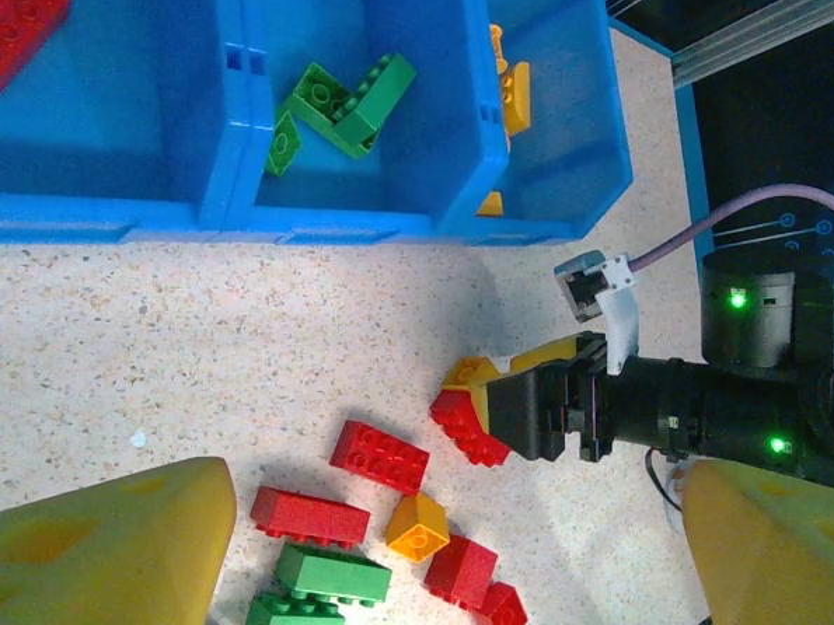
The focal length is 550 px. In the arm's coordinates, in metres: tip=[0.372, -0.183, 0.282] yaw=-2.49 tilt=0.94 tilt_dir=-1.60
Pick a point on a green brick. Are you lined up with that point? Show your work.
Green brick: at (275, 604)
Where the gripper would land if lowered vertically: (136, 429)
Error right in the picture ~ 0.074 m
Error up in the picture ~ -0.097 m
Picture right, in the arm's axes = (cos(yaw), sin(yaw)) = (cos(-2.49), sin(-2.49)) = (-0.795, -0.606)
Picture up, in the arm's axes = (-sin(yaw), cos(yaw)) = (0.606, -0.795)
Move = error right * picture right + error up * picture up = 0.074 * (-0.795, -0.606) + (-0.097) * (0.606, -0.795) = (-0.118, 0.032) m
Goal = tip + move = (0.372, -0.183) + (-0.118, 0.032) = (0.254, -0.151) m
Length of the move = sqrt((-0.118)**2 + 0.032**2) = 0.122 m
Lined up (within 0.02 m)? 0.122 >= 0.02, so no
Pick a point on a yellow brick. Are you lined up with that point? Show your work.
Yellow brick: at (418, 526)
Where the gripper would land if lowered vertically: (136, 429)
Error right in the picture ~ 0.169 m
Error up in the picture ~ -0.066 m
Picture right, in the arm's axes = (cos(yaw), sin(yaw)) = (cos(-2.49), sin(-2.49)) = (-0.795, -0.606)
Picture up, in the arm's axes = (-sin(yaw), cos(yaw)) = (0.606, -0.795)
Move = error right * picture right + error up * picture up = 0.169 * (-0.795, -0.606) + (-0.066) * (0.606, -0.795) = (-0.174, -0.050) m
Goal = tip + move = (0.372, -0.183) + (-0.174, -0.050) = (0.198, -0.233) m
Length of the move = sqrt((-0.174)**2 + (-0.050)**2) = 0.181 m
Lined up (within 0.02 m)? 0.181 >= 0.02, so no
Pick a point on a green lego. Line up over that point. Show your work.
Green lego: at (318, 575)
Where the gripper would land if lowered vertically: (136, 429)
Error right in the picture ~ 0.097 m
Error up in the picture ~ -0.084 m
Picture right, in the arm's axes = (cos(yaw), sin(yaw)) = (cos(-2.49), sin(-2.49)) = (-0.795, -0.606)
Picture up, in the arm's axes = (-sin(yaw), cos(yaw)) = (0.606, -0.795)
Move = error right * picture right + error up * picture up = 0.097 * (-0.795, -0.606) + (-0.084) * (0.606, -0.795) = (-0.128, 0.008) m
Goal = tip + move = (0.372, -0.183) + (-0.128, 0.008) = (0.244, -0.175) m
Length of the move = sqrt((-0.128)**2 + 0.008**2) = 0.128 m
Lined up already (within 0.02 m)? 0.128 >= 0.02, so no
